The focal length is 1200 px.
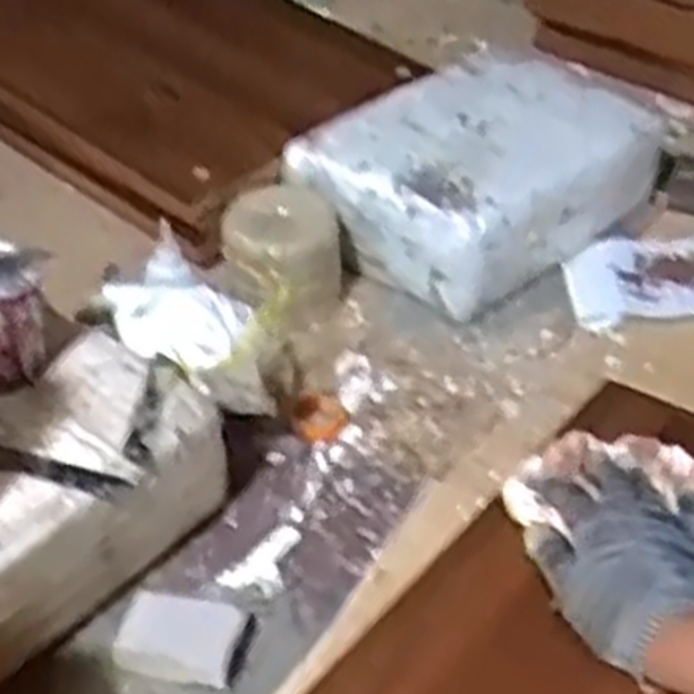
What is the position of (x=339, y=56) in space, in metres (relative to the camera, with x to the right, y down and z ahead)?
(-0.008, -0.292, 1.208)

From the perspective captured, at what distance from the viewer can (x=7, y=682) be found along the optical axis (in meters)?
0.734

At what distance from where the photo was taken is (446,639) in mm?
710

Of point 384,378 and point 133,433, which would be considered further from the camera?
point 384,378

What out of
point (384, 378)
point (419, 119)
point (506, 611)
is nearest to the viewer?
point (506, 611)

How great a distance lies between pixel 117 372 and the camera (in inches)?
31.64

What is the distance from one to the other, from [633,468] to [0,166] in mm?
733

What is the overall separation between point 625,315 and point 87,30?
66.7cm

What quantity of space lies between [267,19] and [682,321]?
556 mm

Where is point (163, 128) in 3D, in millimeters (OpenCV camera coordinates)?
(-164, -196, 1095)

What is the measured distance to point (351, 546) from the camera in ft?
2.686

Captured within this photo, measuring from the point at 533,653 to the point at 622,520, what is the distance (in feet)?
0.313

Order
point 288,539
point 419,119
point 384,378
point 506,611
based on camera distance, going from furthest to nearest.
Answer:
point 419,119 → point 384,378 → point 288,539 → point 506,611

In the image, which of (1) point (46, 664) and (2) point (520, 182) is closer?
(1) point (46, 664)

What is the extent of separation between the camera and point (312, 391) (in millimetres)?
934

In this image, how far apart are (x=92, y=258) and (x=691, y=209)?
563 millimetres

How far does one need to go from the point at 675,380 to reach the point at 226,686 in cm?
44.5

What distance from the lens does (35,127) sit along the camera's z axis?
3.733 ft

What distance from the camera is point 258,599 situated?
2.567ft

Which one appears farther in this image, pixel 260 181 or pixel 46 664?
pixel 260 181

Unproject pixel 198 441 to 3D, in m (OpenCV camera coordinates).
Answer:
(-0.094, 0.060, 0.772)

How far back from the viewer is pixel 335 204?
1035 millimetres

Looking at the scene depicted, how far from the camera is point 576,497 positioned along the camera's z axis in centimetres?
76.2
